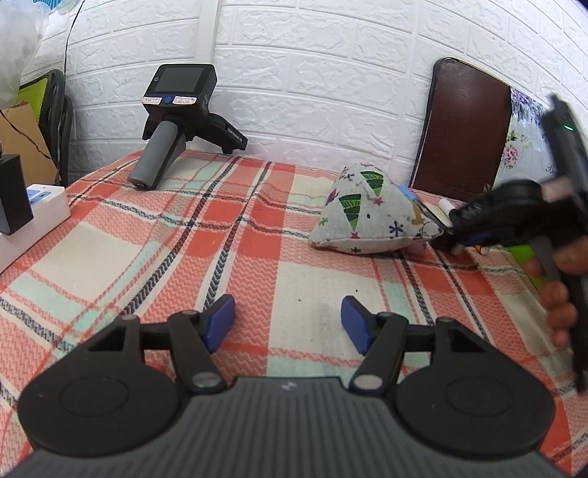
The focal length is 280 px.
- Who is nearer to the camera, the pouch seen at (371, 213) or the dark brown board seen at (463, 129)? Format: JSON
- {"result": "pouch"}
- Who is nearer to the camera, the surface at (287, 203) or the surface at (370, 143)? Format: JSON
- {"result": "surface at (287, 203)"}
- Who is nearer to the camera, the surface at (188, 24) or the surface at (365, 361)? Format: JSON
- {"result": "surface at (365, 361)"}
- Who is nearer to the camera, the surface at (471, 270) or the surface at (183, 74)? Format: JSON
- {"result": "surface at (471, 270)"}
- Tell me how far into the scene the surface at (167, 126) sits, measured from the camera. Measure in centimeters. Format: JSON
- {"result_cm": 29.4}
- distance the pouch seen at (371, 213) and the dark brown board seen at (463, 129)
Measure in centimeters. Format: JSON
- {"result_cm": 33.1}
- For the log: distance between the surface at (370, 143) and the surface at (287, 203) (centimeters)? Format: JSON
- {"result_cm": 23.1}
- How far from the surface at (365, 361) is the surface at (471, 270) (centimeters)? Format: JSON
- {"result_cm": 22.5}
